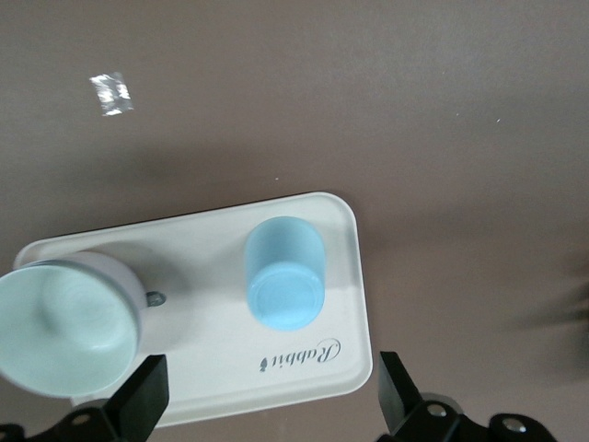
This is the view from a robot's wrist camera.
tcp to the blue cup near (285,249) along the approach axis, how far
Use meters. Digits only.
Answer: 0.107
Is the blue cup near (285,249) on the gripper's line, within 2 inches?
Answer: yep
